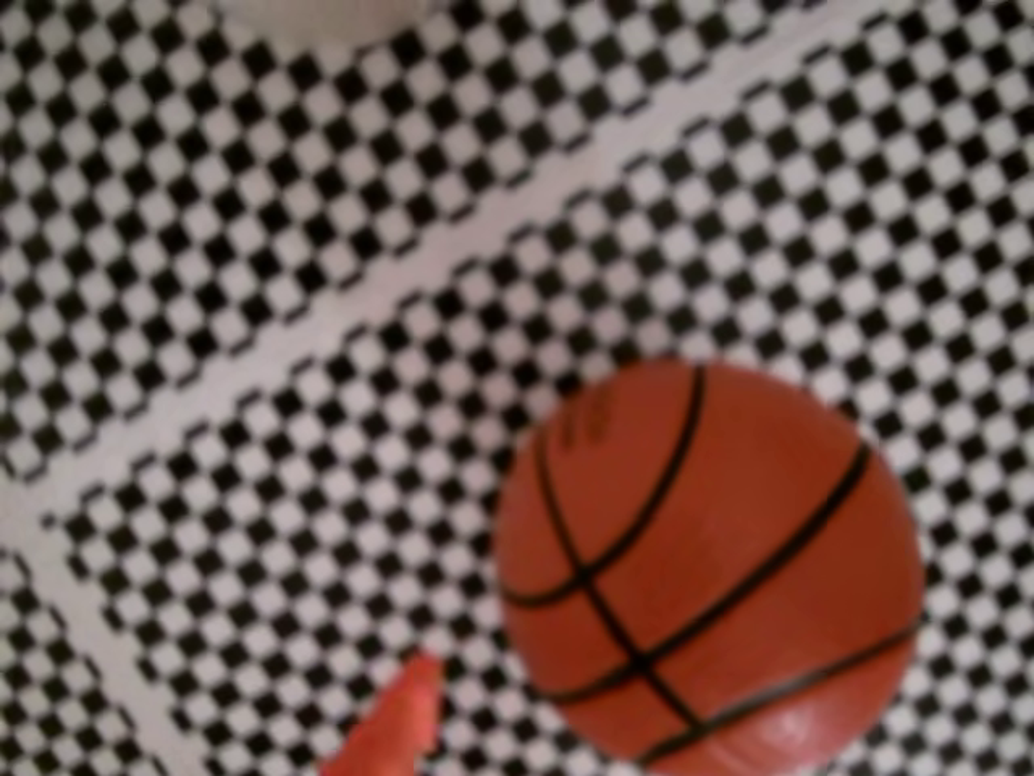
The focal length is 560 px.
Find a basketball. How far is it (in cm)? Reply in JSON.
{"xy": [708, 561], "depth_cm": 5.8}
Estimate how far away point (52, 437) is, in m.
0.114
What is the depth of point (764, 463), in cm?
6.2
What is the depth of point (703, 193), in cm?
10.8
